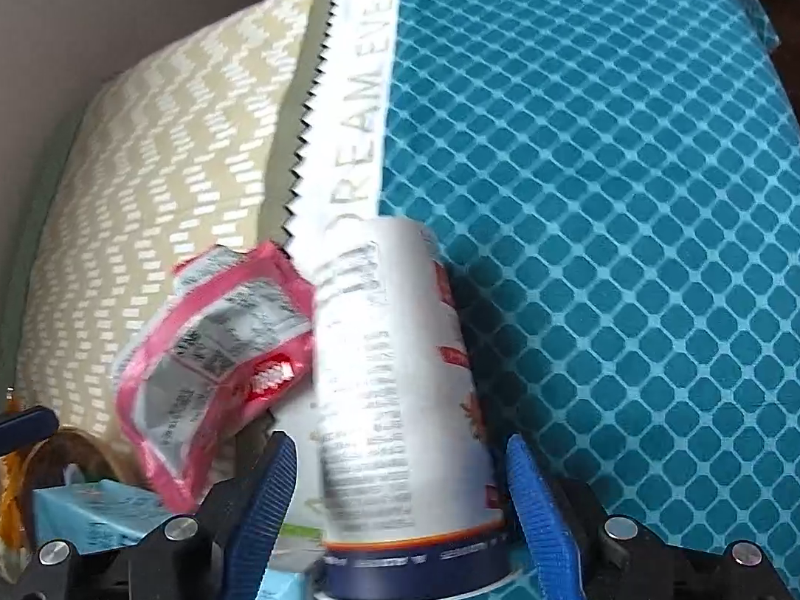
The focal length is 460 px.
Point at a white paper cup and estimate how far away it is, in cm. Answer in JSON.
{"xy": [401, 414], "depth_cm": 11.1}
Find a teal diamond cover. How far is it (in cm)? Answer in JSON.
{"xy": [592, 221], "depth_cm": 14.7}
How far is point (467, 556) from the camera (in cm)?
9.9
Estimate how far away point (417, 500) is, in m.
0.10
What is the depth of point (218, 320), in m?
0.16
